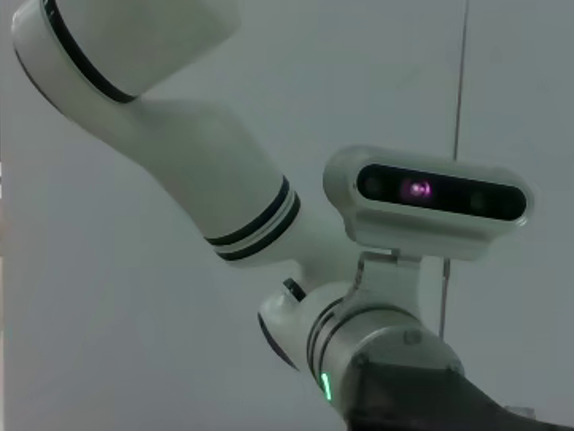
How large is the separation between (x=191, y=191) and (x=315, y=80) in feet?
1.041

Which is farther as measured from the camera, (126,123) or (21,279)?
(21,279)

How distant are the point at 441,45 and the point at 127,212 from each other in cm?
30.1

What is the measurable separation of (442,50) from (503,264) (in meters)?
0.188

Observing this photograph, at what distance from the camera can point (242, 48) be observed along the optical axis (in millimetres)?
809

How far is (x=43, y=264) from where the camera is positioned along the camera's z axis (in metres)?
0.856

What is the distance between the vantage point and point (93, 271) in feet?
2.794

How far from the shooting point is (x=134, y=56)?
0.450 m

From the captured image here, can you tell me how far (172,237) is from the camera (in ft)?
2.751

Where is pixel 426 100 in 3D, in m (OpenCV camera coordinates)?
(0.116, -0.095, 0.799)

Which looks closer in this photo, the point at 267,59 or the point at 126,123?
the point at 126,123

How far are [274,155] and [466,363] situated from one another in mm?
247

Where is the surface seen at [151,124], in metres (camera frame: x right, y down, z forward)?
(-0.068, -0.046, 0.492)

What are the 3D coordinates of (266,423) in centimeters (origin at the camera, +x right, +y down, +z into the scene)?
(-1.8, 18.6, 85.6)

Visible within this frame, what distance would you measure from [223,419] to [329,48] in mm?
339

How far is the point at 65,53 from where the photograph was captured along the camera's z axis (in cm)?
45.4

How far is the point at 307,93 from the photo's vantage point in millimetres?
808

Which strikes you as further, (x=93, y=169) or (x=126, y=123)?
(x=93, y=169)

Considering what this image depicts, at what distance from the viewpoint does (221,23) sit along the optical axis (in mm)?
450

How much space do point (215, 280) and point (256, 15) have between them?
9.00 inches

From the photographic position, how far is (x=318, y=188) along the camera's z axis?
819 millimetres
